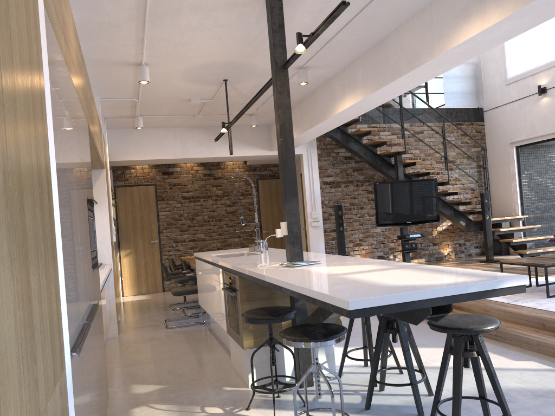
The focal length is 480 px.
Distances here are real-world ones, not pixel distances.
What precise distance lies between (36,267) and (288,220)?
2.43m

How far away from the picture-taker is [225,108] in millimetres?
6810

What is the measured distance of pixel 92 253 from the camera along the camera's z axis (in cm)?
287

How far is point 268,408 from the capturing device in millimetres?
3129

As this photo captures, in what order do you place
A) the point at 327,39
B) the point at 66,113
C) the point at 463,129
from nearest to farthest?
1. the point at 66,113
2. the point at 327,39
3. the point at 463,129

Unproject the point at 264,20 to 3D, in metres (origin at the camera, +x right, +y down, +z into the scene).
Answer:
(-0.11, -1.60, 3.95)

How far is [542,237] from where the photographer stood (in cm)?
821

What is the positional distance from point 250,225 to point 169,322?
3.93 metres

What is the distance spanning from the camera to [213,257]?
4.69 m

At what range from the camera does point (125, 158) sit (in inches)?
299

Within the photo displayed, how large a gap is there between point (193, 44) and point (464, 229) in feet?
21.4

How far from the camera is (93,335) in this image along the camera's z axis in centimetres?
247

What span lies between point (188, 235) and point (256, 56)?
5.42m

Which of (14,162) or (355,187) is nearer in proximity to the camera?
(14,162)

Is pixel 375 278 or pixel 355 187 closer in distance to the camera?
pixel 375 278

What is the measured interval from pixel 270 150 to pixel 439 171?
344 centimetres

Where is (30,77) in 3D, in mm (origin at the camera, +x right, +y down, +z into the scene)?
(-632, -353, 1227)

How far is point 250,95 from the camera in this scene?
6252 mm

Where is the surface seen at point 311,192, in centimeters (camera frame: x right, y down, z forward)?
(61, -40, 850)

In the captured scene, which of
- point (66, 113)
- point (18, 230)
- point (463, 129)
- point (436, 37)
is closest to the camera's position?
point (18, 230)

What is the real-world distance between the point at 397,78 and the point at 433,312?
118 inches

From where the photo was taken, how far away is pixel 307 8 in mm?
3789

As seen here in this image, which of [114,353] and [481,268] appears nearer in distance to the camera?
[114,353]
